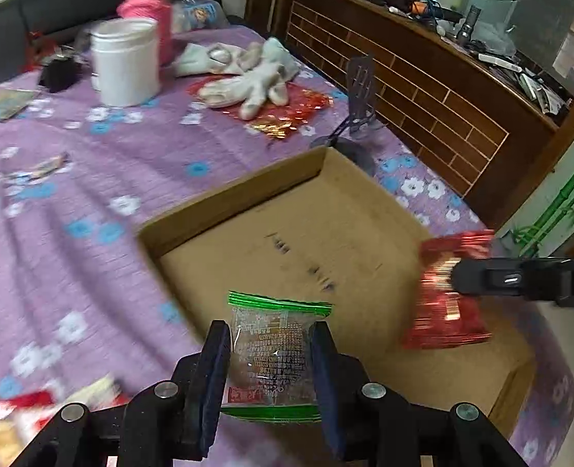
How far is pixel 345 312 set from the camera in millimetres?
242

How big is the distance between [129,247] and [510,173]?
3.059 feet

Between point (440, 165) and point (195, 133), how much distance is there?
0.81m

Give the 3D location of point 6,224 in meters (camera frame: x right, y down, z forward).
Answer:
(-0.269, -0.013, 0.215)

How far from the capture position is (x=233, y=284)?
0.24 metres

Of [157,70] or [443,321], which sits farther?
[157,70]

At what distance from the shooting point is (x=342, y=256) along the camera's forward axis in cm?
27.5

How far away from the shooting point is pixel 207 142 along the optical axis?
0.33m

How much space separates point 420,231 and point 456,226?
0.288ft

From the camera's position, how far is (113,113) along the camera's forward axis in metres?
0.34

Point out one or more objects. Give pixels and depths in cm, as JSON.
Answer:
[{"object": "shallow cardboard box", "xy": [221, 206], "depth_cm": 25.7}, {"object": "phone stand", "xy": [357, 98], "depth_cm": 29.5}, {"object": "red packet", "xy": [445, 304], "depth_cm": 15.8}, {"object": "purple flowered cloth", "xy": [31, 222], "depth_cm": 22.4}, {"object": "white jar", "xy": [126, 62], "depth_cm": 30.4}]

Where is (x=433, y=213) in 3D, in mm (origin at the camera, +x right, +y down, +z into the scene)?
(168, -23, 335)

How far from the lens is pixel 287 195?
30.7 centimetres

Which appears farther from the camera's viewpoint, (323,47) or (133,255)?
(323,47)

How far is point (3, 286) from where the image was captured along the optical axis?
18.5cm

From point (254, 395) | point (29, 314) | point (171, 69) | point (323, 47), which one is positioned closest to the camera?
point (254, 395)

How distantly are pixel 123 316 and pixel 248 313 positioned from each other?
134mm

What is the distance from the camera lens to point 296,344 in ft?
0.39
